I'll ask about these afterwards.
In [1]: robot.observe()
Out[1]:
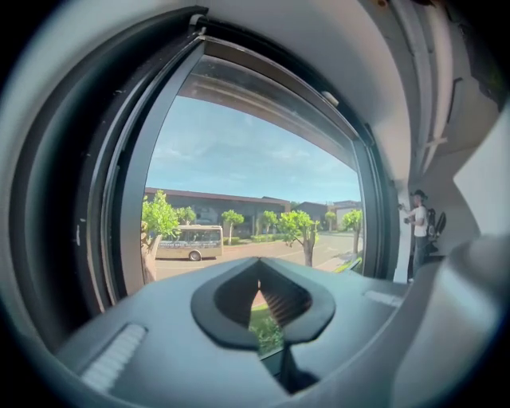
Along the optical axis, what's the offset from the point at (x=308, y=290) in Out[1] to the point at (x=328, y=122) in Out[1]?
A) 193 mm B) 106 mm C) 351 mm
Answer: C
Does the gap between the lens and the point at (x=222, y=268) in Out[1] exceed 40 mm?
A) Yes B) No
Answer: A
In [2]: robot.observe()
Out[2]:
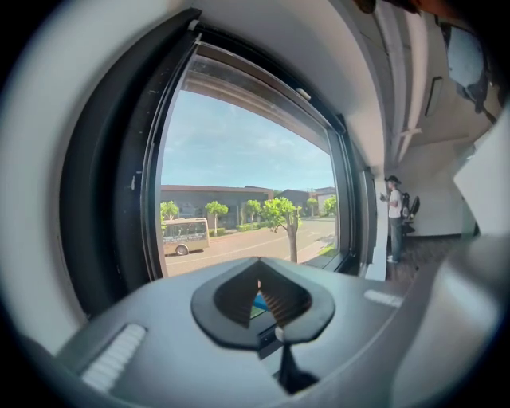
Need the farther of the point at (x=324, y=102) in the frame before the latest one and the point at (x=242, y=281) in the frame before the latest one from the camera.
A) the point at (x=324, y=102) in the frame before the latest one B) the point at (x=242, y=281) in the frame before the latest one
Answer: A
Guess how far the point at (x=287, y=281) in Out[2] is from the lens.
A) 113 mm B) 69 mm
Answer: B
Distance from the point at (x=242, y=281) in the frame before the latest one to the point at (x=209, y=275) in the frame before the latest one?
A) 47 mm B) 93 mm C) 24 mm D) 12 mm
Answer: C
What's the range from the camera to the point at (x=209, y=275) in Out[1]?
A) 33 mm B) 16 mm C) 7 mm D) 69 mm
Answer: D
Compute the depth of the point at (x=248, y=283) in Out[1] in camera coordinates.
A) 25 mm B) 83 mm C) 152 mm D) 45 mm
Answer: B
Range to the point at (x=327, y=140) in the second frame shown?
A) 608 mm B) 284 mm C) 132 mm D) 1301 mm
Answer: A
